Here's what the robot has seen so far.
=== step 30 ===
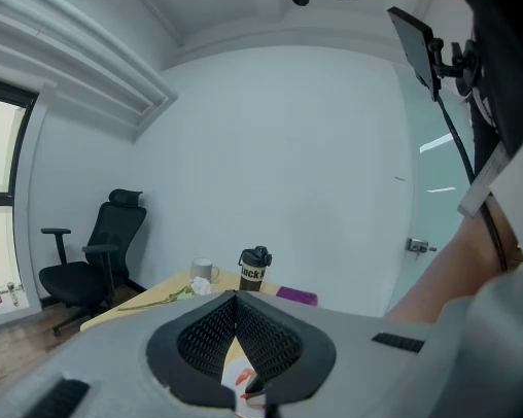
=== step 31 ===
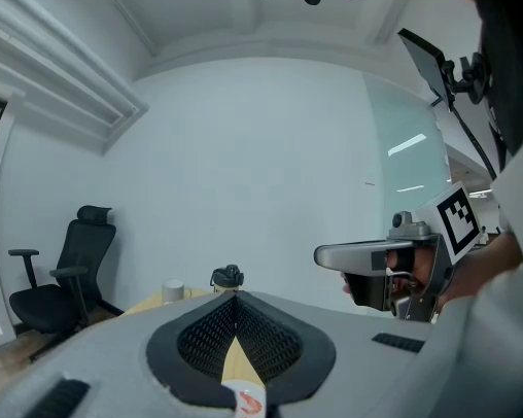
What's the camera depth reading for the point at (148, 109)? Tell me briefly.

It's 43 inches away.

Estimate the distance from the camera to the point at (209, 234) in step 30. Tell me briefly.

43 inches from the camera.

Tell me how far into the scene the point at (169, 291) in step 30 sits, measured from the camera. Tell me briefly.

The depth is 17 inches.

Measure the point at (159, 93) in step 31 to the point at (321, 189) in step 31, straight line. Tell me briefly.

I'd say 65 inches.

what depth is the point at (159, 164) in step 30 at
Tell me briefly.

Close to 47 inches.

